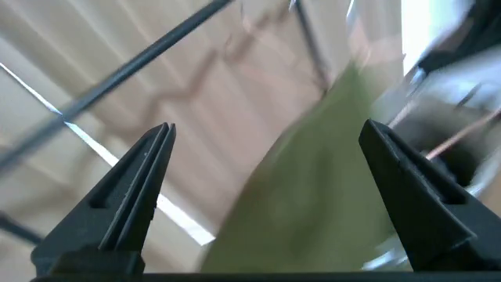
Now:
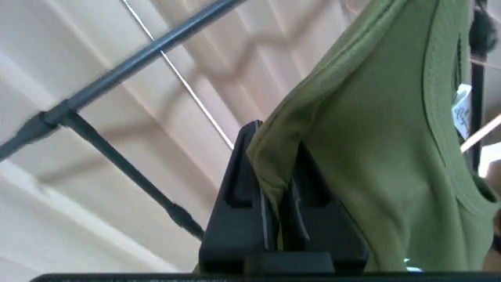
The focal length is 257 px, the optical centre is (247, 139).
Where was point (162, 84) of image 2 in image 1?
[70, 153]
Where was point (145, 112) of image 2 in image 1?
[56, 182]
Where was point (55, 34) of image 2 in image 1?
out of view
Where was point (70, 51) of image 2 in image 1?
out of view
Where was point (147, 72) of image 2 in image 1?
[52, 142]
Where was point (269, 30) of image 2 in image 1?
[169, 86]
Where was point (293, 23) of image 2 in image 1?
[189, 78]
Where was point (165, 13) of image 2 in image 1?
[65, 86]
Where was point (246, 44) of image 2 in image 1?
[150, 101]
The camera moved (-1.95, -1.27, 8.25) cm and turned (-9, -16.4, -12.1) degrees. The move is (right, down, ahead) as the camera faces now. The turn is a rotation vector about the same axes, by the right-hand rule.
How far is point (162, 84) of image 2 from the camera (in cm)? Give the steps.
In image 1: (70, 153)
Lens distortion: small
Without the rotation = (70, 153) rotated by (9, 16.4, 12.1) degrees = (166, 88)
Disparity in x = 166 - 162 = 4 px, too small to triangulate
Depth ≈ 57.9 cm
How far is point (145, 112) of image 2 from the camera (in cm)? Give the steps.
In image 1: (56, 182)
Lens distortion: small
Without the rotation = (56, 182) rotated by (9, 16.4, 12.1) degrees = (152, 110)
Disparity in x = 152 - 145 = 7 px, too small to triangulate
Depth ≈ 64.0 cm
